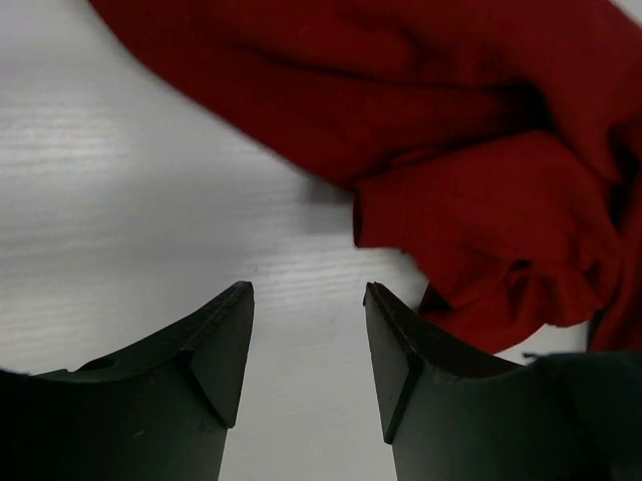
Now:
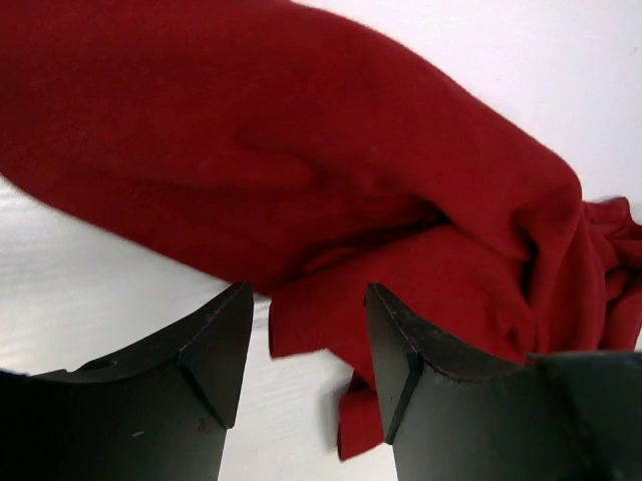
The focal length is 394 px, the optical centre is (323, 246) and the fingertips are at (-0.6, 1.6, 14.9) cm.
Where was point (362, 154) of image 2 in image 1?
[468, 29]
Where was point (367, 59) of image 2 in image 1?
out of view
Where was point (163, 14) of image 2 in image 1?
out of view
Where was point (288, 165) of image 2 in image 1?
[388, 40]
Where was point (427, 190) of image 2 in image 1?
[531, 79]
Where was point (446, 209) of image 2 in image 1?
[546, 105]
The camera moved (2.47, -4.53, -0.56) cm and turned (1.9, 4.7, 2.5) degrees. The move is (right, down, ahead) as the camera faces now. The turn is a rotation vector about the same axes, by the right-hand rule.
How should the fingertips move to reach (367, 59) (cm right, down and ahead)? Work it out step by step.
Same point in image 1: out of view, so can't triangulate
Depth ≈ 16.0 cm
Right of the camera = (x − centre x) × depth / focal length = (367 − 323) × 16.0 / 394 = 1.8 cm
Down from the camera = (y − centre y) × depth / focal length = (59 − 246) × 16.0 / 394 = -7.6 cm
From the fingertips = (right, down, depth) − fingertips = (1.8, -7.6, 16.0) − (-0.6, 1.6, 14.9) = (2.4, -9.2, 1.1) cm
Would the fingertips close on that exact spot? no
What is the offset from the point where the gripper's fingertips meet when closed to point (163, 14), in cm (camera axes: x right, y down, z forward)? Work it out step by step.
Same point in image 1: out of view, so can't triangulate
Depth ≈ 14.1 cm
Right of the camera = (x − centre x) × depth / focal length = (163 − 323) × 14.1 / 394 = -5.7 cm
Down from the camera = (y − centre y) × depth / focal length = (14 − 246) × 14.1 / 394 = -8.3 cm
From the fingertips = (right, down, depth) − fingertips = (-5.7, -8.3, 14.1) − (-0.6, 1.6, 14.9) = (-5.1, -9.9, -0.8) cm
Would the fingertips close on that exact spot? no
